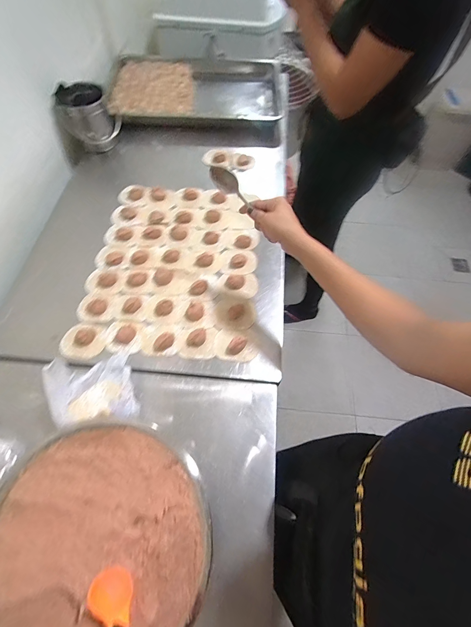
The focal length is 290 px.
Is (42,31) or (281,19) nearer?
(42,31)

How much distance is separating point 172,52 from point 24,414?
1544mm

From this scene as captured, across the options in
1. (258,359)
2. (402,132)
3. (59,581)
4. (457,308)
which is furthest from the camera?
(457,308)

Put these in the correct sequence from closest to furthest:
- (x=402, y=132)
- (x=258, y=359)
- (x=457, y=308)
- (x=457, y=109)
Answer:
(x=258, y=359)
(x=402, y=132)
(x=457, y=308)
(x=457, y=109)

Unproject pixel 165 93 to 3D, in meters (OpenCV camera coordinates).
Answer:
(-0.240, -0.754, 1.006)

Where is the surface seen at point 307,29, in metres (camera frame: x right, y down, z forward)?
(0.169, -0.670, 0.693)

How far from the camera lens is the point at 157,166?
0.967 metres

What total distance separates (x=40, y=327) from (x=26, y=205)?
35.2 cm

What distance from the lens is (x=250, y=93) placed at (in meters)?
1.097

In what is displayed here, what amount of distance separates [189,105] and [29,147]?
50.5 centimetres

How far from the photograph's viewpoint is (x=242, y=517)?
1.553 ft

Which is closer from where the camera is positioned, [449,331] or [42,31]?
[449,331]

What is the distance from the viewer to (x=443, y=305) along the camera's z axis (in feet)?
5.214

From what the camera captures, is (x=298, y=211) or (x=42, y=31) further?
(x=298, y=211)

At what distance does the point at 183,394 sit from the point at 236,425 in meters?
0.120

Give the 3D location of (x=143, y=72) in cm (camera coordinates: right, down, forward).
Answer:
(-33.3, -87.5, 106.7)

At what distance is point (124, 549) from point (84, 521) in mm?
62

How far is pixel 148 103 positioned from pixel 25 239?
60.8 centimetres

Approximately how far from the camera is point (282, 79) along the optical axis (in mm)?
1086

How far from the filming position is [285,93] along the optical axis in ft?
3.595

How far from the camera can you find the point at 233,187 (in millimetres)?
523

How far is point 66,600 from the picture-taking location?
0.317 m

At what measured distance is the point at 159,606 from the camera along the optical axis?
1.070 feet
